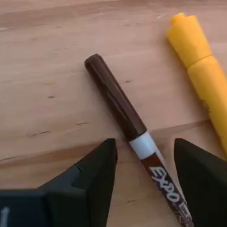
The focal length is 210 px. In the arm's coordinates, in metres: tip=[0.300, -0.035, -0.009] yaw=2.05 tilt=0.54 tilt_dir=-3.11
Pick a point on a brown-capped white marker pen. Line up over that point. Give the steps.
Brown-capped white marker pen: pixel (135, 134)
Spot straight below the gripper: (146, 149)
Gap right in the picture ≈ -0.006 m
Gap up in the picture ≈ 0.008 m
Picture right, in the arm's axes = (cos(yaw), sin(yaw)) = (cos(2.05), sin(2.05)) = (-0.461, 0.887)
Picture up, in the arm's axes = (-sin(yaw), cos(yaw)) = (-0.887, -0.461)
Move = gap right × picture right + gap up × picture up = -0.006 × (-0.461, 0.887) + 0.008 × (-0.887, -0.461) = (-0.004, -0.009) m
Goal = tip + move = (0.300, -0.035) + (-0.004, -0.009) = (0.296, -0.044) m
Distance to move = √((-0.004)² + (-0.009)²) = 0.010 m
Already lined up (within 0.02 m)? 0.010 < 0.02, so yes
